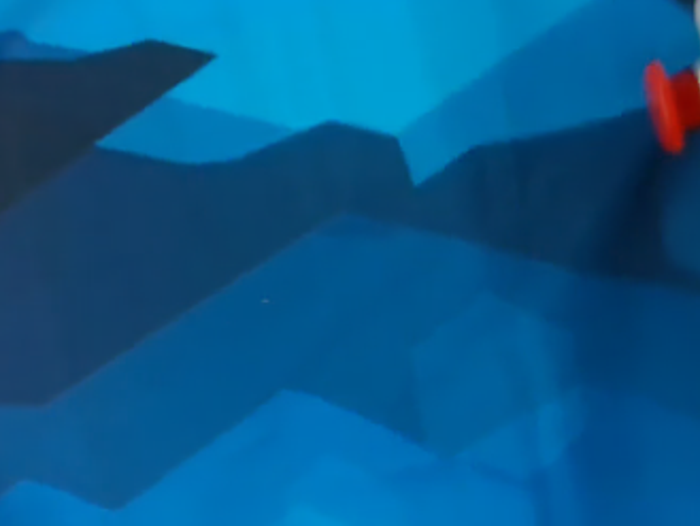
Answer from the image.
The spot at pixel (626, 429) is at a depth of 41.9 centimetres.
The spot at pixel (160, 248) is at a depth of 45.4 centimetres.
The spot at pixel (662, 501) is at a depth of 41.9 centimetres.
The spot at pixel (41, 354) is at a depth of 47.5 centimetres.
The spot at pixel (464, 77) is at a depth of 41.4 centimetres.
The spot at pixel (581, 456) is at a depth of 42.5 centimetres.
